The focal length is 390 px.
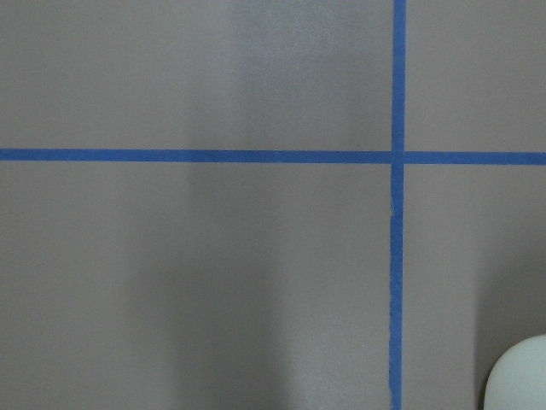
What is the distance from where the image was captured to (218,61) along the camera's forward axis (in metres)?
0.321

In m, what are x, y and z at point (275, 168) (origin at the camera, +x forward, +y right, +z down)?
(0.317, 0.001, -0.028)

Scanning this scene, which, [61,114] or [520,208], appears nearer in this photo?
[520,208]

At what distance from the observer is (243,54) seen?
0.320m

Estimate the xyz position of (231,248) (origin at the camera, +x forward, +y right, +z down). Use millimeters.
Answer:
(318, -34, 37)

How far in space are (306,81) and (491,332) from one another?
245mm

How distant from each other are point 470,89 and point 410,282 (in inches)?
6.26

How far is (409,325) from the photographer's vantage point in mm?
309

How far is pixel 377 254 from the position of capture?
312mm

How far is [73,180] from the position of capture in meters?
0.326

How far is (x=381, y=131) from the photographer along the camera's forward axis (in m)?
0.313

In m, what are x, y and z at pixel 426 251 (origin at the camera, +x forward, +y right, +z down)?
(0.310, 0.119, 0.038)

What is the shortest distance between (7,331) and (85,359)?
0.071 meters

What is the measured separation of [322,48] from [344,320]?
0.218 m

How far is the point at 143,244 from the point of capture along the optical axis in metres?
0.322

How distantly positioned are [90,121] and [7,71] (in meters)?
0.085

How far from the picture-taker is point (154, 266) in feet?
1.054

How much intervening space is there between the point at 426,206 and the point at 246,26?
8.05 inches

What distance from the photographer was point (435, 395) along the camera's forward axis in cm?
30.7
